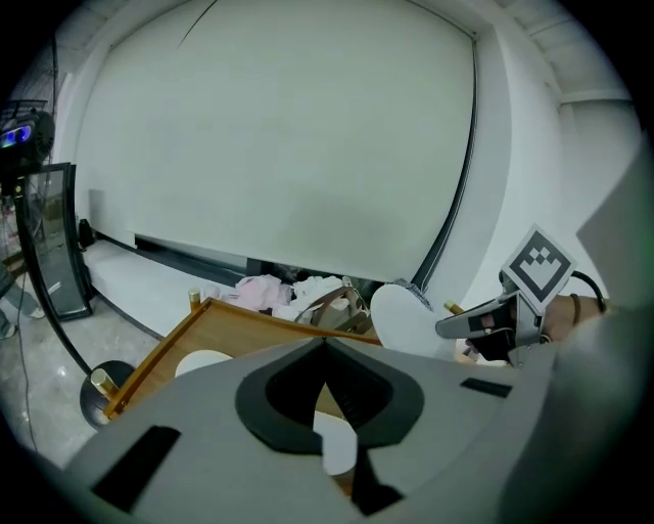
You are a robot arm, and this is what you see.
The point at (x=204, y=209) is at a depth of 548 millimeters.
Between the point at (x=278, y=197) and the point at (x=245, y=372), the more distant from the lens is the point at (x=278, y=197).
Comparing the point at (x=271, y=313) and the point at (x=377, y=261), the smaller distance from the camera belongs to the point at (x=271, y=313).
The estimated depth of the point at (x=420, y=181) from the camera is 578 millimeters.
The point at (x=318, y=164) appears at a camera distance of 529 millimeters.
